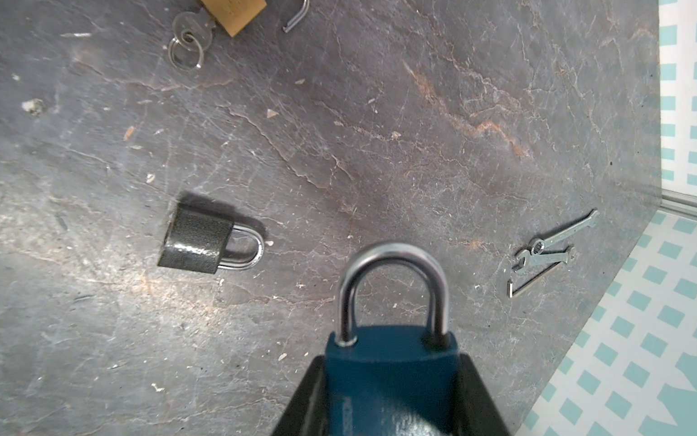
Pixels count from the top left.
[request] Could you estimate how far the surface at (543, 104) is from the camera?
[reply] It's roughly 0.283m from the lens.
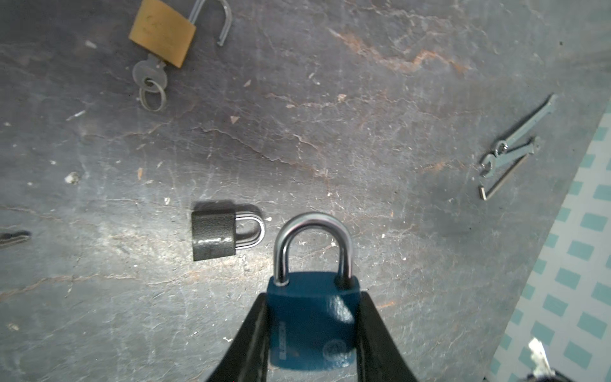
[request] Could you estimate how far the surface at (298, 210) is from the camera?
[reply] It's roughly 0.185m from the lens.
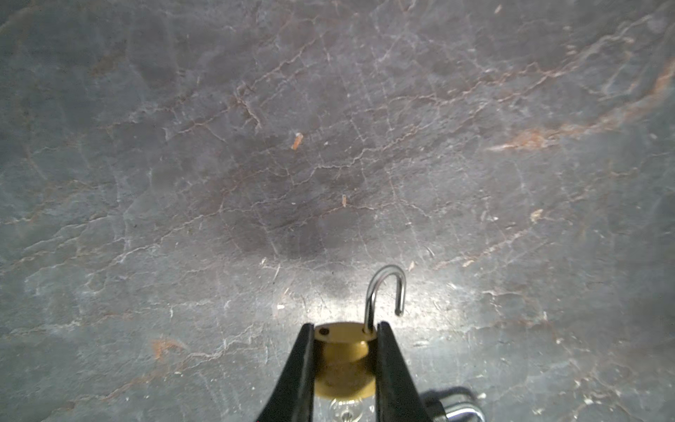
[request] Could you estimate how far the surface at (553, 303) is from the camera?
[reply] It's roughly 0.144m from the lens.
